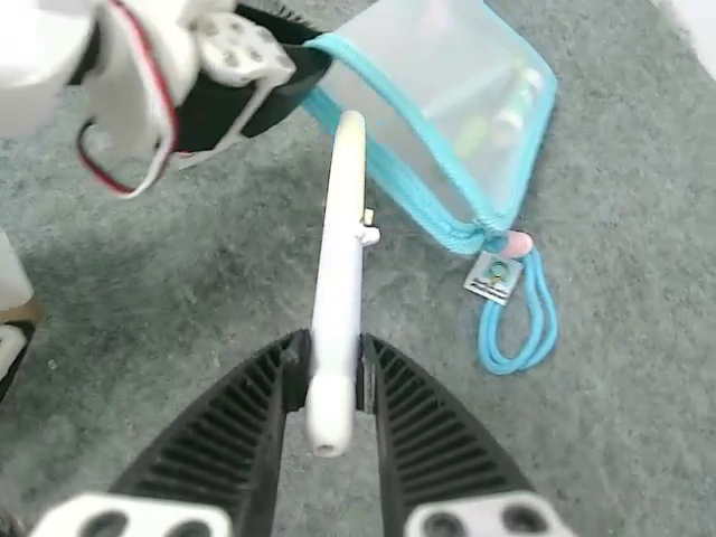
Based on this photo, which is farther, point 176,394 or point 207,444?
point 176,394

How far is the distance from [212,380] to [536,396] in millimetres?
191

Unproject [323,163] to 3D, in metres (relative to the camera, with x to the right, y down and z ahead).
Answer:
(-0.028, -0.066, 0.315)

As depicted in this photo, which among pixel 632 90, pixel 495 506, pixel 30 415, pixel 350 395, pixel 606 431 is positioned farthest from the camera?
pixel 632 90

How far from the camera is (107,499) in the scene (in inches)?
2.89

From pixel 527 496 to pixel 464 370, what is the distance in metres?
0.23

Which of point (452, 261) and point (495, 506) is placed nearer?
point (495, 506)

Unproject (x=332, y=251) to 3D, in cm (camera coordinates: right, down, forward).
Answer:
(-1.1, -0.6, 16.1)

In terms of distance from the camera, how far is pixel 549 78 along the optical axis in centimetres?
36.5

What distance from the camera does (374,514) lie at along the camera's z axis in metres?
0.27

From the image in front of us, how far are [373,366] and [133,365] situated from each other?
0.19 m

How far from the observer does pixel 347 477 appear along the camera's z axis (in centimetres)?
27.3

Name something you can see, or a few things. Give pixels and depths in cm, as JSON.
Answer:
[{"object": "white pen", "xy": [341, 224], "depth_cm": 16.8}]

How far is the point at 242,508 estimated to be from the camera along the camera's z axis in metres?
0.08

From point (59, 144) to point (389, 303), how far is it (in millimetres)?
208

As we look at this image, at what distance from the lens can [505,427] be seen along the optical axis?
300 millimetres

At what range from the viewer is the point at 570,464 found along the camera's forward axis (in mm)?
303

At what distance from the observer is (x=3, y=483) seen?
0.24m
